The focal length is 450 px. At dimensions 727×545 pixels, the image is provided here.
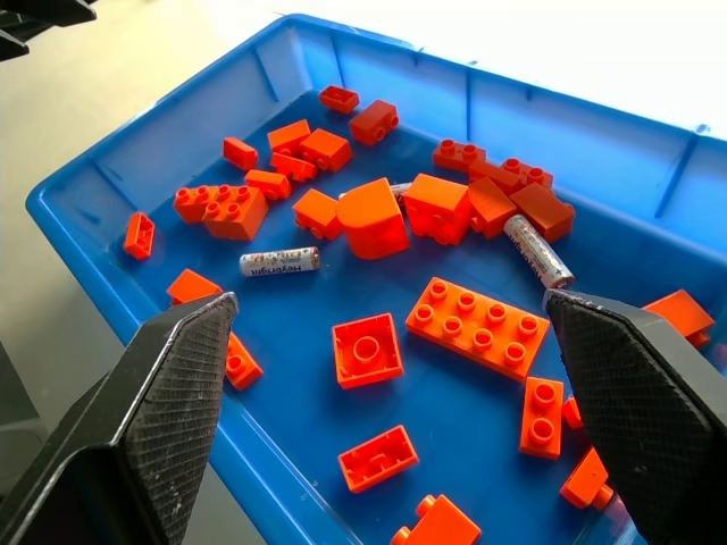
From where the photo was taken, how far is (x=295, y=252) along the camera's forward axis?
0.25 meters

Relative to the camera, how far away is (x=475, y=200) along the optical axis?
238 millimetres

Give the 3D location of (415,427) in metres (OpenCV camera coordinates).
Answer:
(0.024, 0.066, 0.190)

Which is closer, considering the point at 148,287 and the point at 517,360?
the point at 517,360

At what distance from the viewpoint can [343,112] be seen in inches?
13.04

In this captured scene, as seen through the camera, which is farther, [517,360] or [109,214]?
[109,214]

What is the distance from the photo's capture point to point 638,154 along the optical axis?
0.664ft

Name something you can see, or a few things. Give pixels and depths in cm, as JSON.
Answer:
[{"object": "eight-stud brick", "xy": [477, 327], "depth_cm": 20.1}]

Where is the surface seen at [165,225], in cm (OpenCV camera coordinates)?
(-13.3, -3.2, 30.8)

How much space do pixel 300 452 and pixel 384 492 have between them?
0.133 feet

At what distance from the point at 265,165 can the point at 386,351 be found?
0.595 feet

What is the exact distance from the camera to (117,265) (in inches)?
11.49

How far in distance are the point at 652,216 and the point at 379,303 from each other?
5.47 inches

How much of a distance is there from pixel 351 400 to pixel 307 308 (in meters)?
0.06

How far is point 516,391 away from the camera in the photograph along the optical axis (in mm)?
190

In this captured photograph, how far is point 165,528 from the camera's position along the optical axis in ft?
0.20

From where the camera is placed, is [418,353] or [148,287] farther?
[148,287]

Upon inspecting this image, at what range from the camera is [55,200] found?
10.81 inches
